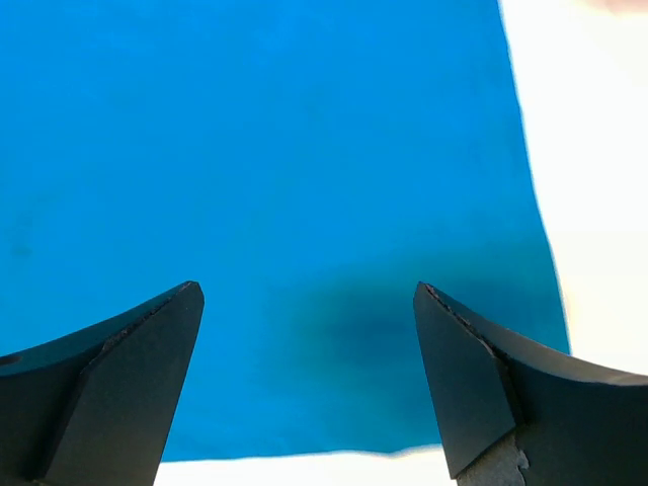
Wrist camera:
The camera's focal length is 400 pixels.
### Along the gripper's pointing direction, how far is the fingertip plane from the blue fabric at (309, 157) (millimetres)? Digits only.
114

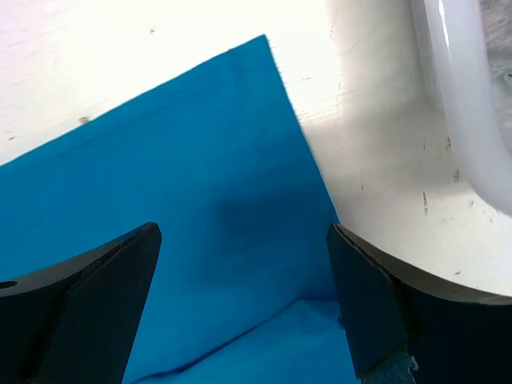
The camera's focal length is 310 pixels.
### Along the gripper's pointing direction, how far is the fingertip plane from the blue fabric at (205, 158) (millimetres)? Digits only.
67

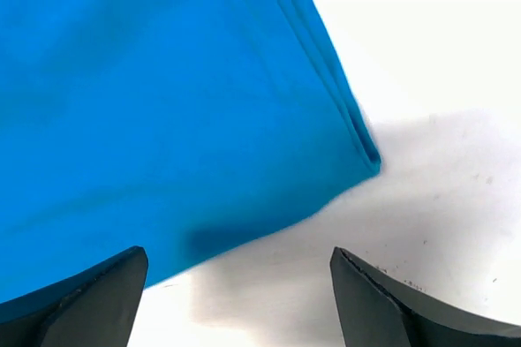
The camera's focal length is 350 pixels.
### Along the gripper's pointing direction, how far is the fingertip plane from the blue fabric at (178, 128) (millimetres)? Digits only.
56

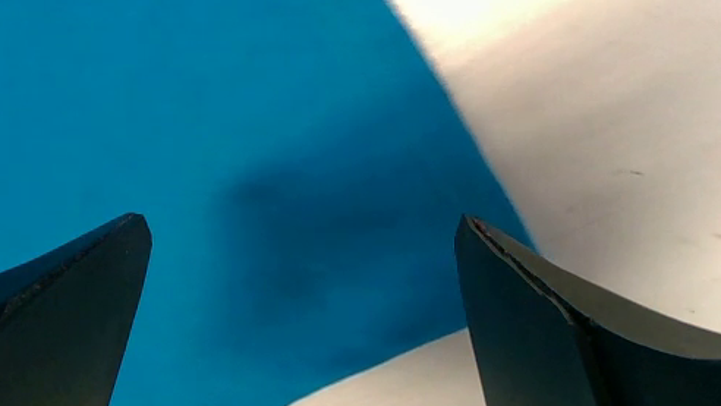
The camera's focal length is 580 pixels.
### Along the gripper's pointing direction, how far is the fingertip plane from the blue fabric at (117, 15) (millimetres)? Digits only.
68

